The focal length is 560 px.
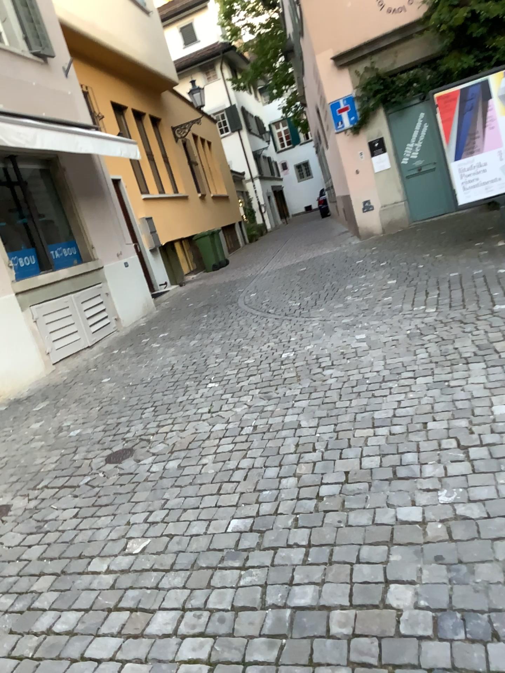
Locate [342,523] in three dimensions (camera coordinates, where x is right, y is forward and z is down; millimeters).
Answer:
(366, 2254, 782)

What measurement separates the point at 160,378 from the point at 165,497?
2.14 m

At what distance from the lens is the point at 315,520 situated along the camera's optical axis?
2.32 metres

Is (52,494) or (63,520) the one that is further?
(52,494)

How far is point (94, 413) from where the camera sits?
4480 mm

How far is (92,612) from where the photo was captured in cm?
210

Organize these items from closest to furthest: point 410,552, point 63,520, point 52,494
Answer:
1. point 410,552
2. point 63,520
3. point 52,494

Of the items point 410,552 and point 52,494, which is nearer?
point 410,552

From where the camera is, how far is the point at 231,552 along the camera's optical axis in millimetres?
2268

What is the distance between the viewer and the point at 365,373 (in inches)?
150

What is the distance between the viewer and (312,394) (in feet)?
12.1

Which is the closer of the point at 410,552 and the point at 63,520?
the point at 410,552

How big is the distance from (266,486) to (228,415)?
1035 mm

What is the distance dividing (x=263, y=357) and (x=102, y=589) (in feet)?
8.95

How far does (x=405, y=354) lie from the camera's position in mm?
3955

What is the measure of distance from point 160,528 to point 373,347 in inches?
92.0

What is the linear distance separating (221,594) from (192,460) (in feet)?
3.98

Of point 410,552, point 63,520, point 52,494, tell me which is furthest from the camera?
point 52,494

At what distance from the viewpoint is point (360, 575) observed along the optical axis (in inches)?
76.1

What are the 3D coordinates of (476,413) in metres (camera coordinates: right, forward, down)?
(1.15, 2.87, 0.43)

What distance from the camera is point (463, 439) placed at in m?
2.66

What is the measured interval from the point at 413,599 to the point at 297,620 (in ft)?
1.23

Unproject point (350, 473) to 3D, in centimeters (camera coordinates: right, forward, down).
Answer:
(46, 262, 67)
